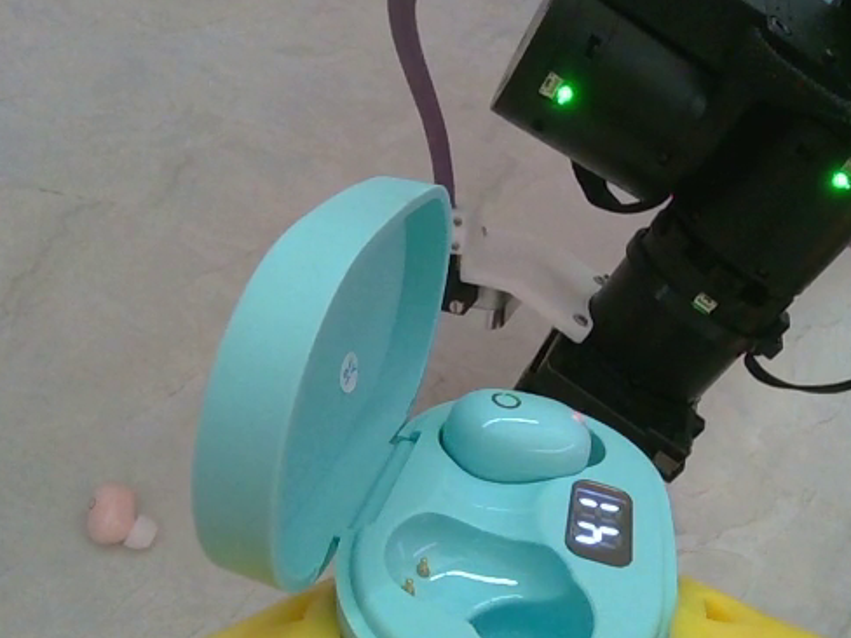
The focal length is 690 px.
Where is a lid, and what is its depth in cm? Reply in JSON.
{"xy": [323, 352], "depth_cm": 6.5}
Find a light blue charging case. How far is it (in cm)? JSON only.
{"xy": [497, 527], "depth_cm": 8.5}
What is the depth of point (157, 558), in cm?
25.4
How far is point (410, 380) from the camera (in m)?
0.105
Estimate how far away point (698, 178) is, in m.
0.215
